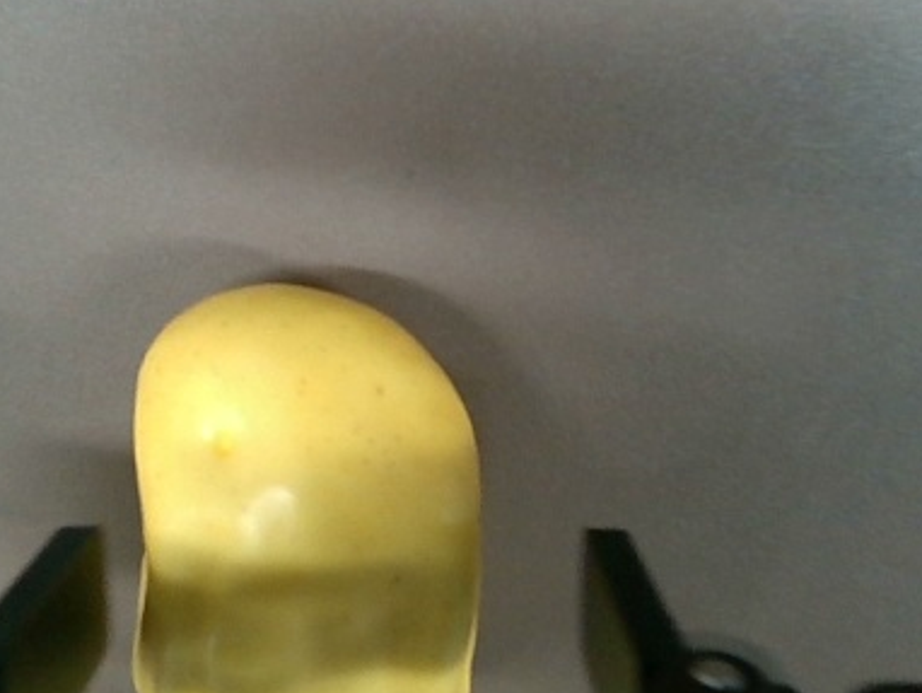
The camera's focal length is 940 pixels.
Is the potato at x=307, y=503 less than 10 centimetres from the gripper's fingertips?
Yep
